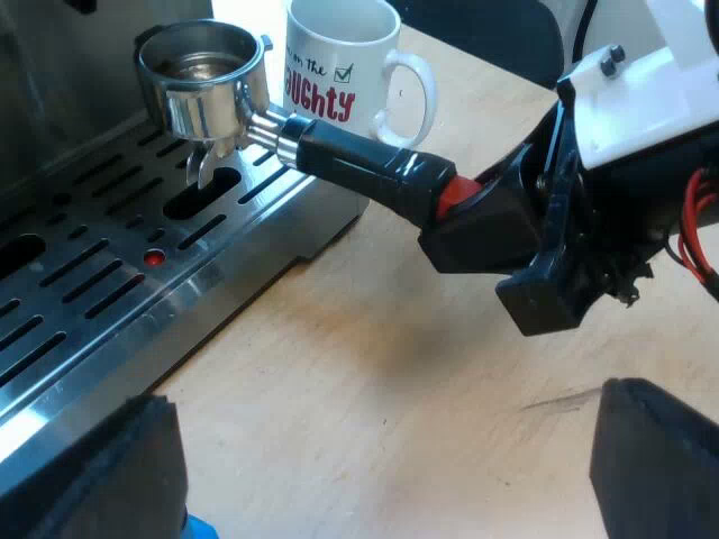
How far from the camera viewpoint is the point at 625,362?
0.433m

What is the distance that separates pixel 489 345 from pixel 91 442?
1.143 ft

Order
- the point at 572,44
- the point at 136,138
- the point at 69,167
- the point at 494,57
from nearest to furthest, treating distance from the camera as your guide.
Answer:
the point at 69,167 → the point at 136,138 → the point at 494,57 → the point at 572,44

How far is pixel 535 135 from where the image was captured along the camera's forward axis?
26.5cm

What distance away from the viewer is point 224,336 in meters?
0.401

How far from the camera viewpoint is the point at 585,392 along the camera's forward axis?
1.354 ft

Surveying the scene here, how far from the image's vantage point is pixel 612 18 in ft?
4.373

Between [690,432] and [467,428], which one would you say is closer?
[690,432]

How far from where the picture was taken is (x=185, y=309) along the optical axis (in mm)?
348

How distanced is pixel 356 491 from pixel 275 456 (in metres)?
0.046

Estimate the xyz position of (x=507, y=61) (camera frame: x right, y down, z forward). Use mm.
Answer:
(211, -344, 1044)

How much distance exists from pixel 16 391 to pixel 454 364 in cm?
23.5

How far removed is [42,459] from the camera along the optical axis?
0.980 ft

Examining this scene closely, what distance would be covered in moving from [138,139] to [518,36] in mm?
822

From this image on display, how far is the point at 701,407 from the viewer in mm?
418

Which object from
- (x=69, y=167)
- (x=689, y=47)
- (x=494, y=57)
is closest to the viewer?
(x=689, y=47)

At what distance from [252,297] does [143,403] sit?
317 mm

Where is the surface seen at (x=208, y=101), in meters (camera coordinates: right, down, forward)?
(-0.070, -0.081, 0.300)

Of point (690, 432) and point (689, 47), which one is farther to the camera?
point (689, 47)

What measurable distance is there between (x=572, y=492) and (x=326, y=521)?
0.437 ft

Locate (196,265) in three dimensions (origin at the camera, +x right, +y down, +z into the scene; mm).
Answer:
(-91, -11, 361)

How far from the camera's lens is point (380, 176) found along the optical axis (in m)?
0.294

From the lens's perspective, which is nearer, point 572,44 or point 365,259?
point 365,259
